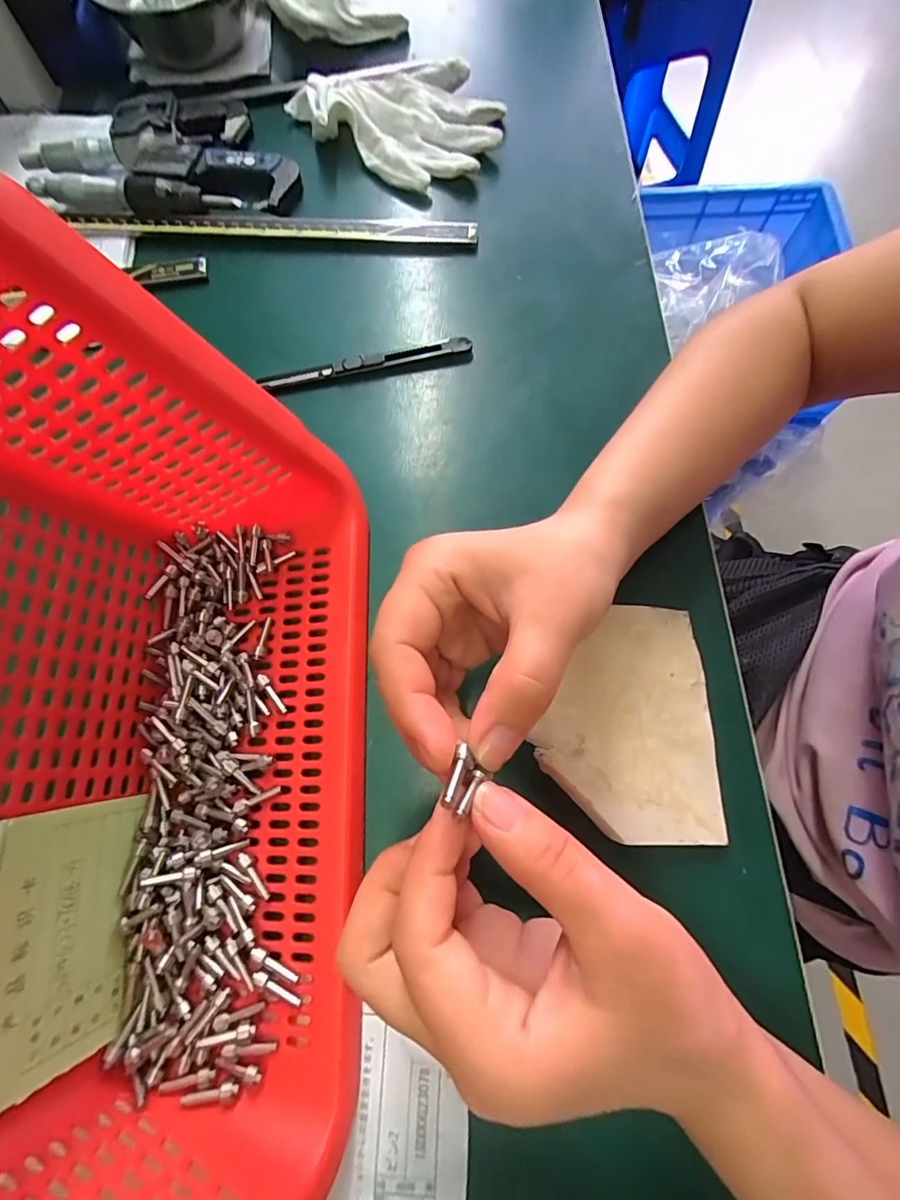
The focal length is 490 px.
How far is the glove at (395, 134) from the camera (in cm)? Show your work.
Endpoints: (312, 137), (505, 114)
Actual span: about 14.3 cm
Apparent span = sqrt((505 - 312)^2 + (137 - 114)^2) = 194 px
Distance = focal length * actual span / apparent span = 490 * 14.3 / 194 = 36.1 cm
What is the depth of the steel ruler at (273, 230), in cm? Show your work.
Endpoints: (68, 222), (477, 235)
Actual span: about 28.1 cm
Apparent span = sqrt((477 - 68)^2 + (235 - 222)^2) = 409 px
Distance = focal length * actual span / apparent span = 490 * 28.1 / 409 = 33.7 cm
